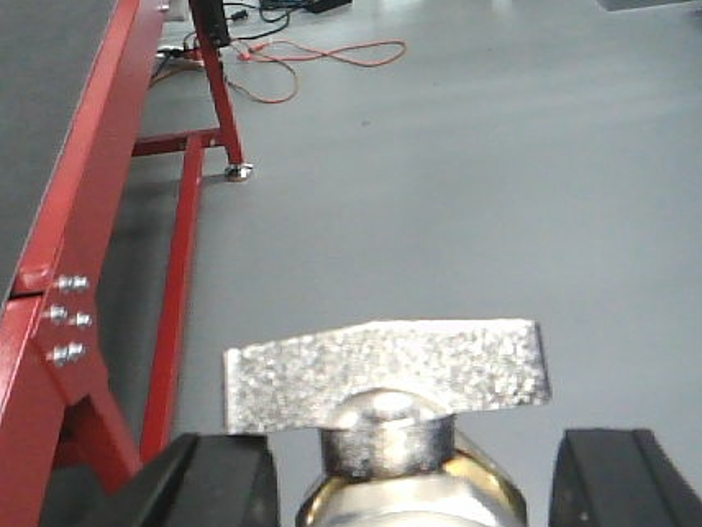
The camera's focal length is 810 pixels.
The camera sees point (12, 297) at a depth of 0.7 meters.
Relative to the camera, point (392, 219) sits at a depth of 2.1 meters.
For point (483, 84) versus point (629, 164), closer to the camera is point (629, 164).
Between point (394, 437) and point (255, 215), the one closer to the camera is point (394, 437).
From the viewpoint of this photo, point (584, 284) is 1.8 meters away.
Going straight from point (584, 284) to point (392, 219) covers 0.5 meters.
